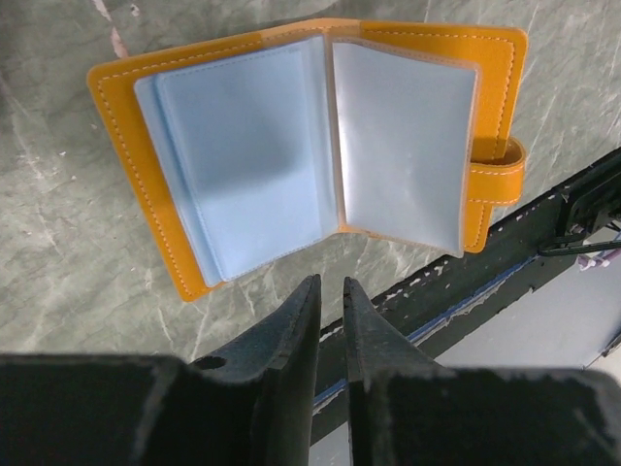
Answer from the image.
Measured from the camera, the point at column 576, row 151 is 307 mm away.
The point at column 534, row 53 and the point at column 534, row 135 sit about 60 mm from each other.
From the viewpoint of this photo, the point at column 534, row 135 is 267 mm away.
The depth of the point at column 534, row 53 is 226 mm.
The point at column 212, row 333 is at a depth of 224 mm.
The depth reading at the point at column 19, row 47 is 126 mm.
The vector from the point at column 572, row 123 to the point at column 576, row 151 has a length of 34 mm.
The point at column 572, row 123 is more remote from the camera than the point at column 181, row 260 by 104 mm.
